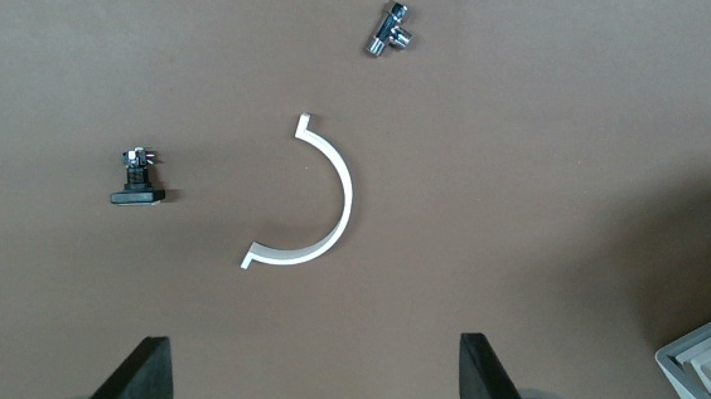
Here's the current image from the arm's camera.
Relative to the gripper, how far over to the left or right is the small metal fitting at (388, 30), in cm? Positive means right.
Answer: 5.1
